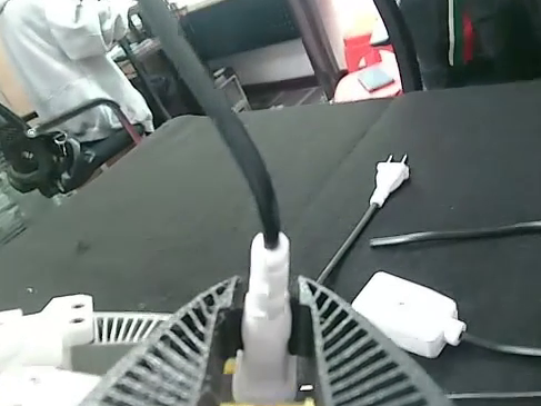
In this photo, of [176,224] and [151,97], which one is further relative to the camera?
[151,97]

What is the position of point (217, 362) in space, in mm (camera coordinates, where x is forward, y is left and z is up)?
(105, 11, -33)

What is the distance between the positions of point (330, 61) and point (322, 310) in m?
2.32

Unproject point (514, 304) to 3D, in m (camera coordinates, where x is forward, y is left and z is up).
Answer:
(0.256, -0.130, -0.054)

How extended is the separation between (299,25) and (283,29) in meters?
0.15

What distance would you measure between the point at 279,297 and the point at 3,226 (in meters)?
2.65

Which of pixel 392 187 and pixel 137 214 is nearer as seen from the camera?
pixel 392 187

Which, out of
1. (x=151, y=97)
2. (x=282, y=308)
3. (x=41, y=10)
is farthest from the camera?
(x=151, y=97)

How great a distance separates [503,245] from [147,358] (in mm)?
253

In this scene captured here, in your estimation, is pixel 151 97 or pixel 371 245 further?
pixel 151 97

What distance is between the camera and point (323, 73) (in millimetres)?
2334

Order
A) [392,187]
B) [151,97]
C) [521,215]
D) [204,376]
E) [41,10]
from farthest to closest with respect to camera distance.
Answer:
[151,97]
[41,10]
[392,187]
[521,215]
[204,376]

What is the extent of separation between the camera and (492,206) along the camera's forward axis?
32.2 centimetres

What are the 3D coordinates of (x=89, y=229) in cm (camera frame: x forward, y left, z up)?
(56.8, 19.7, -2.9)

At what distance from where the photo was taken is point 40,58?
177.1 cm

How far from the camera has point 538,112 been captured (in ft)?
1.25

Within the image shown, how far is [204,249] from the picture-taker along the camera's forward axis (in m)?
0.44

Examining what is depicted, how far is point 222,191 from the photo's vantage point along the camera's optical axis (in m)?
0.51

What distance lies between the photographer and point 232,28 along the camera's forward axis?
250.3 cm

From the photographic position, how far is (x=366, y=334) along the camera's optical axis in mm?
105

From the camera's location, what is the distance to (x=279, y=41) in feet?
7.95

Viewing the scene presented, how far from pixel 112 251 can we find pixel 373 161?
26.8 centimetres

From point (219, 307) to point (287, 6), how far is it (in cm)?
234.9
